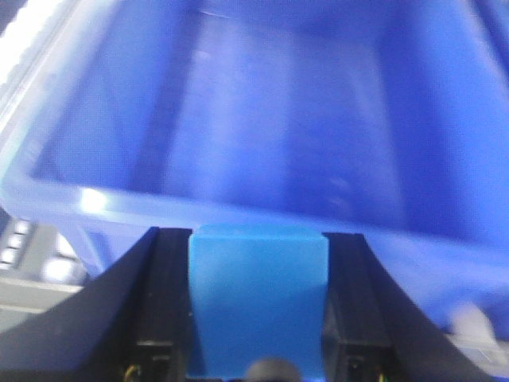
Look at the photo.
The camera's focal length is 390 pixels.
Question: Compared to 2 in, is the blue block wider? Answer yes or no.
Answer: no

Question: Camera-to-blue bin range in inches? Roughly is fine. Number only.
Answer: 20

